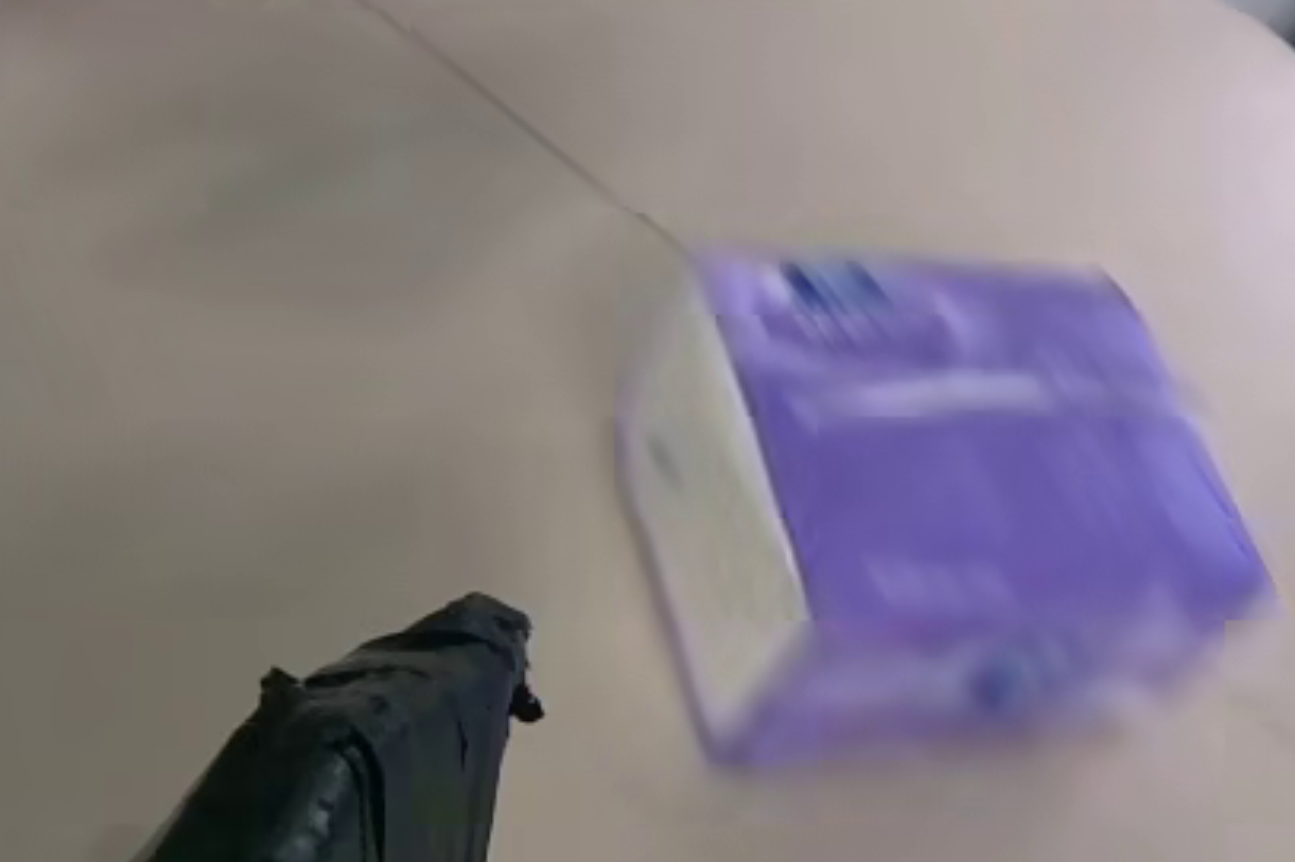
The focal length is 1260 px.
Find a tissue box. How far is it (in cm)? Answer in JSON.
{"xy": [933, 507], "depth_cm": 22.7}
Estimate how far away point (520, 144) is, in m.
0.321
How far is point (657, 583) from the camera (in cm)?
25.7
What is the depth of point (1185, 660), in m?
0.275
